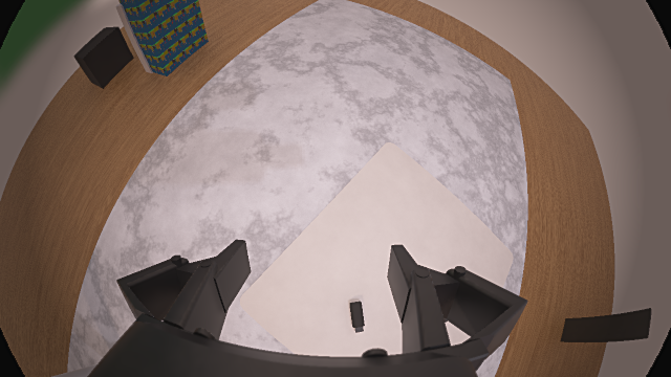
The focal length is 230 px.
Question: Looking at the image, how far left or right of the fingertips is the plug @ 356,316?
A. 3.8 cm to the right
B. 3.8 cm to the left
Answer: A. 3.8 cm to the right

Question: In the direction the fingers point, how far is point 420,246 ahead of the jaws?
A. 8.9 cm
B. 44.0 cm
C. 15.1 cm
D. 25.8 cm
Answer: D. 25.8 cm

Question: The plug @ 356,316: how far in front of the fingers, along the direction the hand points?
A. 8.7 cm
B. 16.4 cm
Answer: B. 16.4 cm

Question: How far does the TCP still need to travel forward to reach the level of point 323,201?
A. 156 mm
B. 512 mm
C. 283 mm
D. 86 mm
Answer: C. 283 mm

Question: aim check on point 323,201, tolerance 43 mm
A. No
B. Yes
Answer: A. No

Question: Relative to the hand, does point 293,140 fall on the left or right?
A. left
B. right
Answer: A. left

